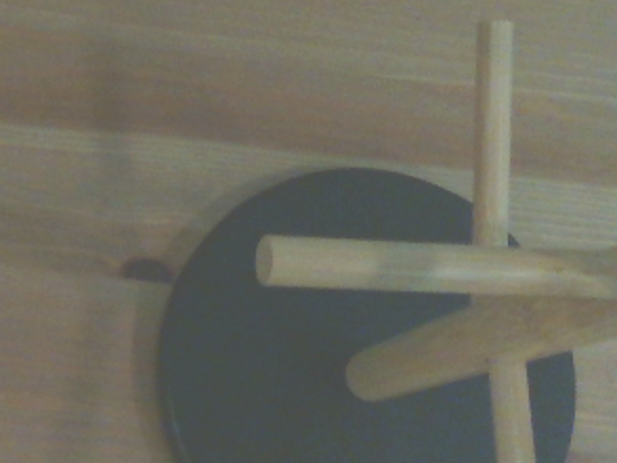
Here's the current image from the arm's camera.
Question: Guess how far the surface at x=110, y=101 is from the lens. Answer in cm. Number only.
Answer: 49

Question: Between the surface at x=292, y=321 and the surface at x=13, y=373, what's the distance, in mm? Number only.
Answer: 104

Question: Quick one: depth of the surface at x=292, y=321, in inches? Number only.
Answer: 18

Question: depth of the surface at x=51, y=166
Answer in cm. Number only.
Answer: 47

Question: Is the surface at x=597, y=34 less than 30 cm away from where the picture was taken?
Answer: No.

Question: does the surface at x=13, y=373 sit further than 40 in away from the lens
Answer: No.

